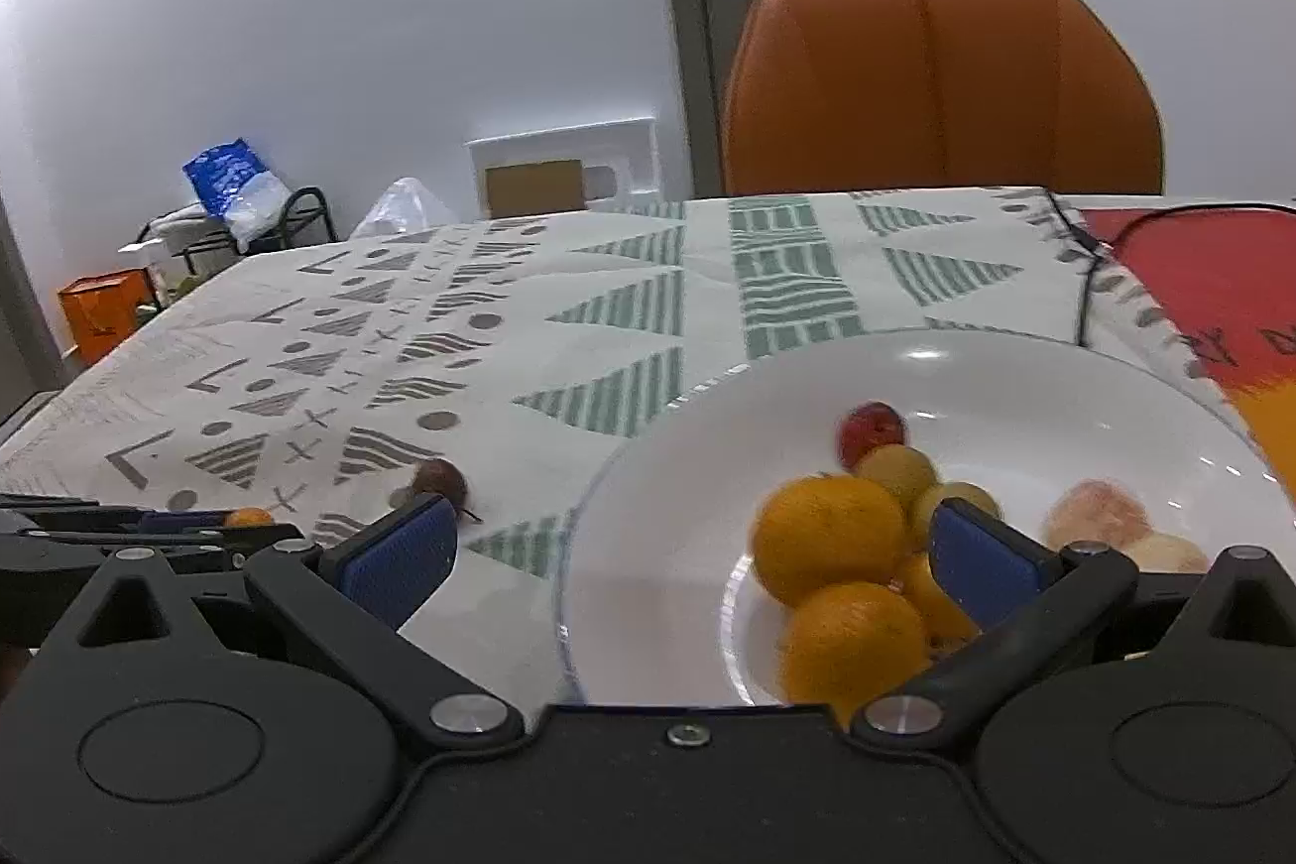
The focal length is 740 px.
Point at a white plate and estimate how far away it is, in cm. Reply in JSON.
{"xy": [664, 615], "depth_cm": 18.7}
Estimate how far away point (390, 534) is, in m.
0.107
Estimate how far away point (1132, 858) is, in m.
0.034
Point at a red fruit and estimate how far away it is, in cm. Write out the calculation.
Location: (868, 428)
Endpoints: (838, 447), (900, 416)
Apparent size = sqrt((900 - 838)^2 + (447 - 416)^2) = 69 px
True size: about 2.3 cm
Depth = focal length * true size / apparent size = 740 * 2.3 / 69 = 24.7 cm
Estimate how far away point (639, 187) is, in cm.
171.7
